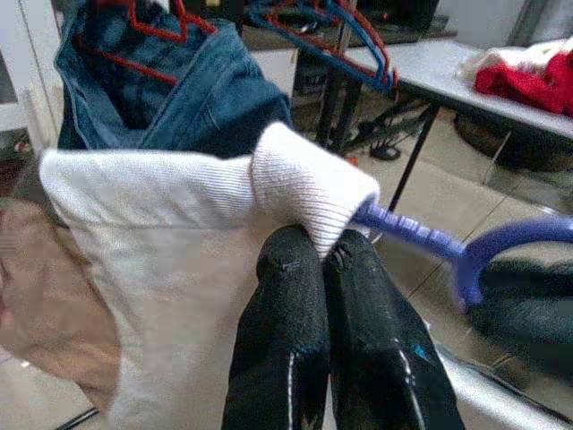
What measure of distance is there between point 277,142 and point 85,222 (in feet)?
0.26

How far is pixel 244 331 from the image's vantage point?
6.5 centimetres

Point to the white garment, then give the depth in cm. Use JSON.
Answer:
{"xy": [178, 234], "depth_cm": 11.7}

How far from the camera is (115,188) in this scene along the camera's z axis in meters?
0.12

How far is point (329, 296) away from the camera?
0.235 feet

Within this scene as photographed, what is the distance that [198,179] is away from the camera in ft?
0.34

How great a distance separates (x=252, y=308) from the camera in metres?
0.07

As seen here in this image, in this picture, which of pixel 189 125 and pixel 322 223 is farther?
pixel 189 125

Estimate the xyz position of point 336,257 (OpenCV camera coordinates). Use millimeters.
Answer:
(10, 9, 76)

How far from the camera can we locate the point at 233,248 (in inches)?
4.41

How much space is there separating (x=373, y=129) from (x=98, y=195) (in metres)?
0.92

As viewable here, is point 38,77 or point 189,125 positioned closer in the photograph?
point 189,125

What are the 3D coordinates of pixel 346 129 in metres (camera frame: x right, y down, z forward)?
(0.133, -0.208, 0.870)

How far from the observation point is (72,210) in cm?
12.5

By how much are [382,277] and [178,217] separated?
69mm

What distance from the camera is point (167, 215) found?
11.5 centimetres

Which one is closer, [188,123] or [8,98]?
[188,123]

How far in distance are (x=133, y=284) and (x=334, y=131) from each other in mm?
815
